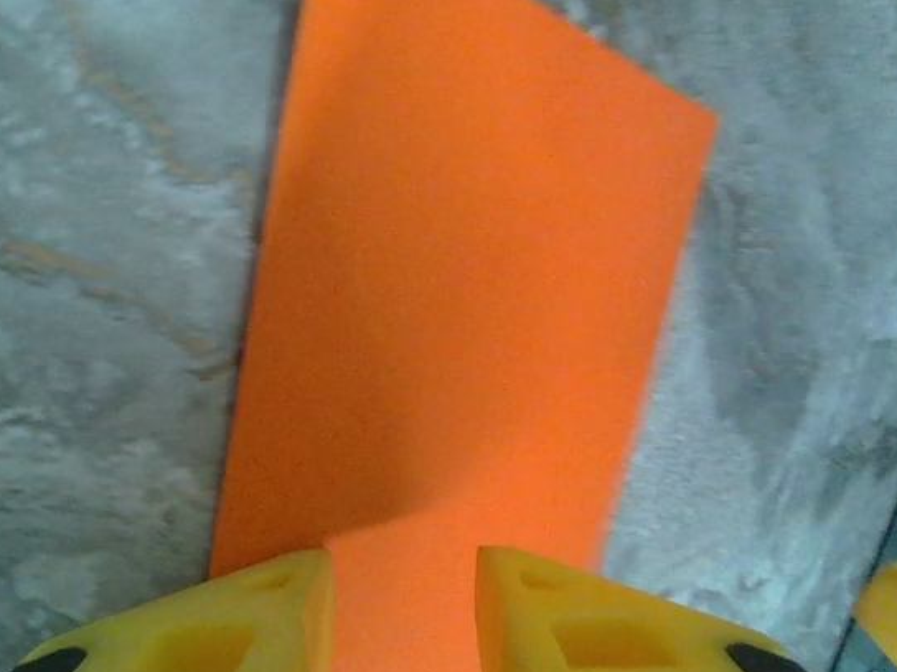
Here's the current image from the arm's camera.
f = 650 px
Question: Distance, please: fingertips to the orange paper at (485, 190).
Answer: 5.8 cm.

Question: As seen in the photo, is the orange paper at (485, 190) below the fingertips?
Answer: No.

